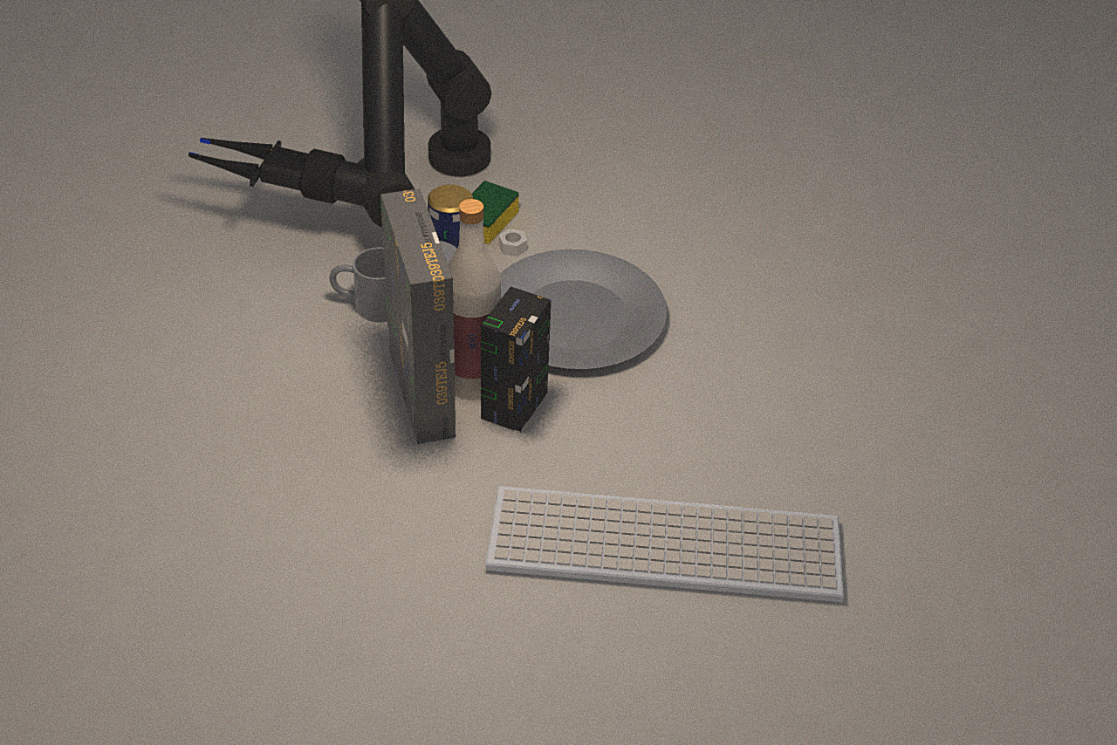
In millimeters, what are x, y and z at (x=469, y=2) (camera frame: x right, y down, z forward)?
(-168, -697, 2808)

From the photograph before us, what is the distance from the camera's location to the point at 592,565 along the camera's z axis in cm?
181.3

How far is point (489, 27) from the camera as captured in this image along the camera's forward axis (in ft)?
9.005

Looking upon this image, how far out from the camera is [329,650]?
1.730m

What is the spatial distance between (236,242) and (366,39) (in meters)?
0.371

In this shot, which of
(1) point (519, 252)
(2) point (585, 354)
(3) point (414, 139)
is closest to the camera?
(2) point (585, 354)

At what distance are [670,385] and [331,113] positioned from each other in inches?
33.00

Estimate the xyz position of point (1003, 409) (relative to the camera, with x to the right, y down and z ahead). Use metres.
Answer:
(0.613, 0.051, 2.060)

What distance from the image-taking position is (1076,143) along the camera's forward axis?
99.88 inches

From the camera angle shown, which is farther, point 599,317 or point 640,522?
point 599,317

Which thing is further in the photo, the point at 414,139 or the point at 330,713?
the point at 414,139

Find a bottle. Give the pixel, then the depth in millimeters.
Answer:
[471,297], 1911 millimeters

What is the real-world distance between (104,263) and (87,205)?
0.497 ft

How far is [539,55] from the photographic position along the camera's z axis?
105.55 inches

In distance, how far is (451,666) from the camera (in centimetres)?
172.0

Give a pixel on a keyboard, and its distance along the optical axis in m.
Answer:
(666,543), 1.846 m

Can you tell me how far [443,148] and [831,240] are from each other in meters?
0.633

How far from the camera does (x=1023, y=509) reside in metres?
1.927

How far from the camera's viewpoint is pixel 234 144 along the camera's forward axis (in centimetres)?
223.0
